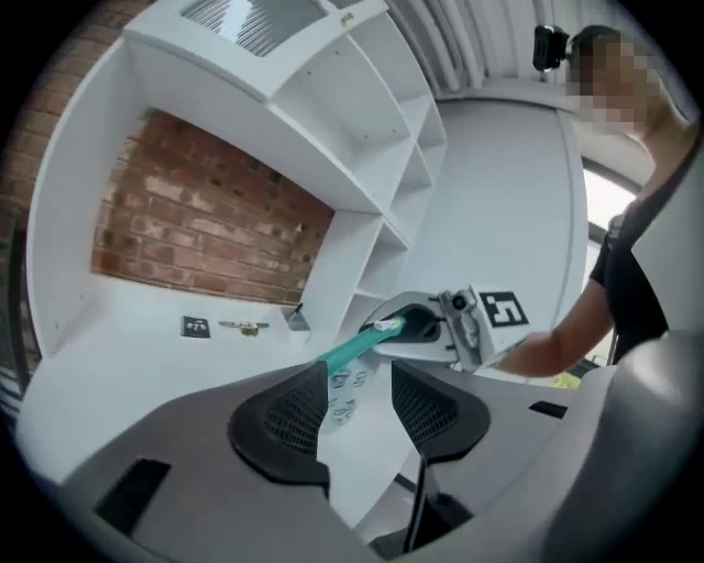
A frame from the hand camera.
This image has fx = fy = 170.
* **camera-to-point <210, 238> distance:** 16.0 inches
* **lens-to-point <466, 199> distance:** 30.9 inches
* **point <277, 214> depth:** 21.5 inches
